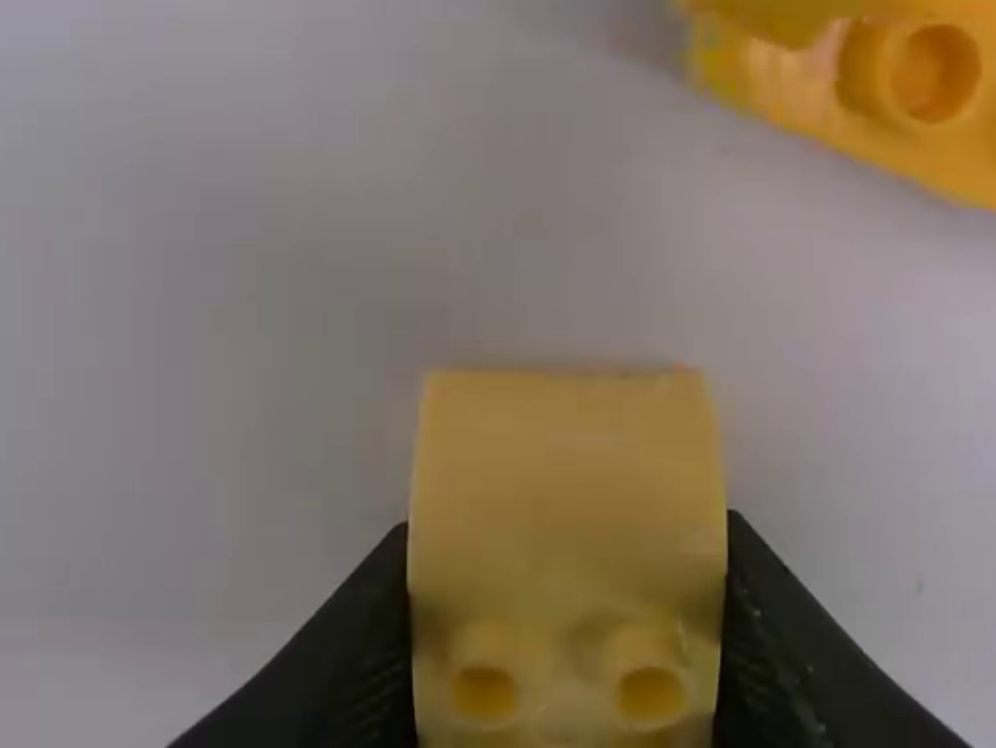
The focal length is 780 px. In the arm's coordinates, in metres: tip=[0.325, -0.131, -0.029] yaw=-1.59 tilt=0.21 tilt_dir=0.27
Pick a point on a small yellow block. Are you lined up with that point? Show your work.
Small yellow block: at (566, 491)
Where the gripper would land: (566, 560)
Offset right in the image ≈ 0.001 m
Offset up in the image ≈ 0.018 m
Image right, in the arm's axes = (cos(yaw), sin(yaw)) = (cos(-1.59), sin(-1.59)) = (-0.019, -1.000)
Image up, in the arm's axes = (-sin(yaw), cos(yaw)) = (1.000, -0.019)
Move = offset right · image right + offset up · image up = 0.001 · (-0.019, -1.000) + 0.018 · (1.000, -0.019) = (0.018, -0.001) m
Goal = tip + move = (0.325, -0.131) + (0.018, -0.001) = (0.343, -0.132) m
Distance to move = √(0.018² + (-0.001)²) = 0.018 m
Lined up (within 0.02 m)? 0.018 < 0.02, so yes
